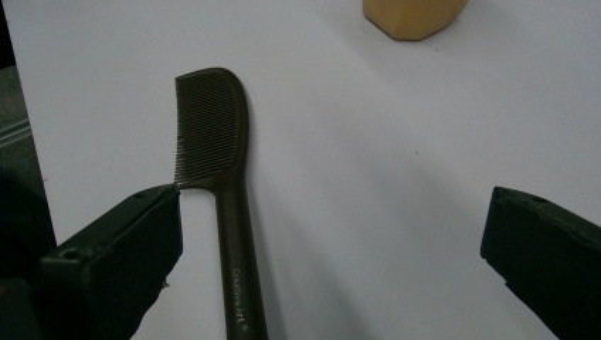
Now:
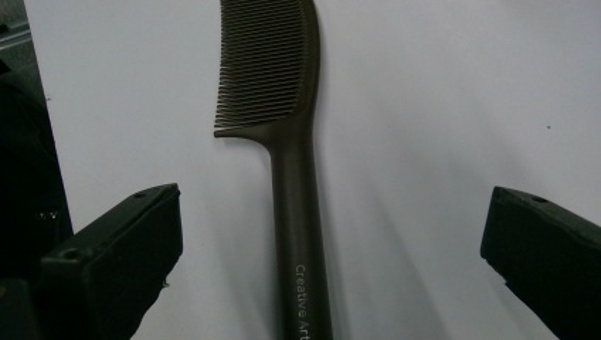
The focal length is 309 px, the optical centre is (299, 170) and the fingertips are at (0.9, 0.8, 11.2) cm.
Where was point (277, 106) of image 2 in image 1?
[218, 163]
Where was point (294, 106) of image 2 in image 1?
[231, 161]
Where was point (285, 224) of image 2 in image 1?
[225, 243]
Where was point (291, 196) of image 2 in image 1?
[229, 223]
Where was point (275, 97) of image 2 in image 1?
[217, 156]
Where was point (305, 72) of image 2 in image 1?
[238, 137]
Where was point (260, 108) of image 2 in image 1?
[206, 165]
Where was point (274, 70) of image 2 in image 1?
[215, 138]
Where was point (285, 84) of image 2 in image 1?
[224, 146]
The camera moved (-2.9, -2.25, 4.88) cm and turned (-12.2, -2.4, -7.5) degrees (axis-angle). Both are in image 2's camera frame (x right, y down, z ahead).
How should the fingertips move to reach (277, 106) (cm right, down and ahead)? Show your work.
Same point in image 1: (218, 163)
Lens distortion: small
Without the rotation = (218, 163) rotated by (12.2, 2.4, 7.5) degrees = (235, 86)
Disparity in x = 235 - 277 = -42 px
Pixels from centre = 235 - 299 = -64 px
Depth = (focal length · move right - pixels from centre · move ahead) / disparity = (309 · (-2.9) - (-64) · 4.88) / (-42) = (-896.1 - (-312.32)) / (-42) = -583.78 / (-42) = 13.9 cm
Right of the camera = (x - centre x) · depth / focal length = (277 - 299) · 13.9 / 309 = -1.0 cm
Down from the camera = (y - centre y) · depth / focal length = (106 - 170) · 13.9 / 309 = -2.9 cm
From the fingertips = (right, down, depth) - fingertips = (-1.0, -2.9, 13.9) - (0.9, 0.8, 11.2) = (-1.9, -3.7, 2.7) cm
Between the fingers? no
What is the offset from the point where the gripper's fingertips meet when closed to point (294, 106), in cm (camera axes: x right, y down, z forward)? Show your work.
Same point in image 1: (231, 161)
Lens distortion: small
Without the rotation = (231, 161) rotated by (12.2, 2.4, 7.5) degrees = (249, 86)
Disparity in x = 249 - 294 = -45 px
Pixels from centre = 249 - 299 = -50 px
Depth = (focal length · move right - pixels from centre · move ahead) / disparity = (309 · (-2.9) - (-50) · 4.88) / (-45) = (-896.1 - (-244)) / (-45) = -652.1 / (-45) = 14.5 cm
Right of the camera = (x - centre x) · depth / focal length = (294 - 299) · 14.5 / 309 = -0.2 cm
Down from the camera = (y - centre y) · depth / focal length = (106 - 170) · 14.5 / 309 = -3.0 cm
From the fingertips = (right, down, depth) - fingertips = (-0.2, -3.0, 14.5) - (0.9, 0.8, 11.2) = (-1.1, -3.8, 3.3) cm
Between the fingers? no
